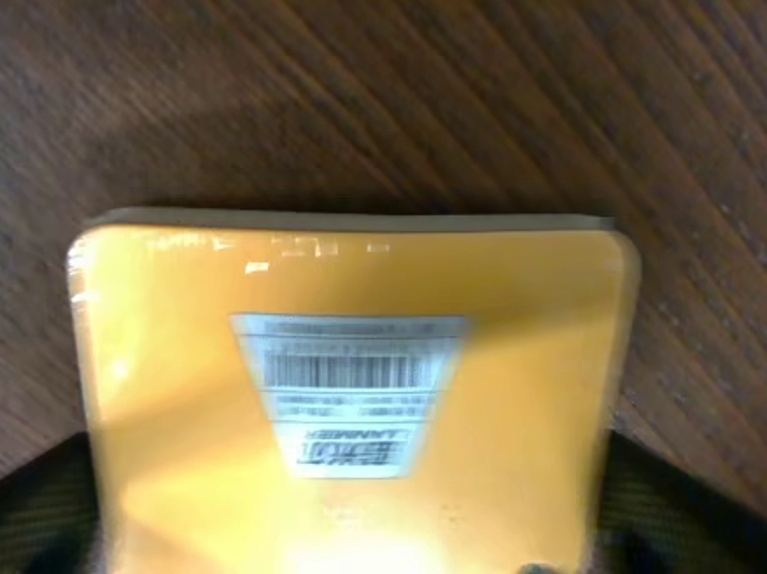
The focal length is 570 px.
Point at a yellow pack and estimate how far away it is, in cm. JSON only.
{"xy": [349, 366], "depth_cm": 8.1}
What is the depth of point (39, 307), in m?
0.095
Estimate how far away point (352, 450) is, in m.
0.085
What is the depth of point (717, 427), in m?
0.107
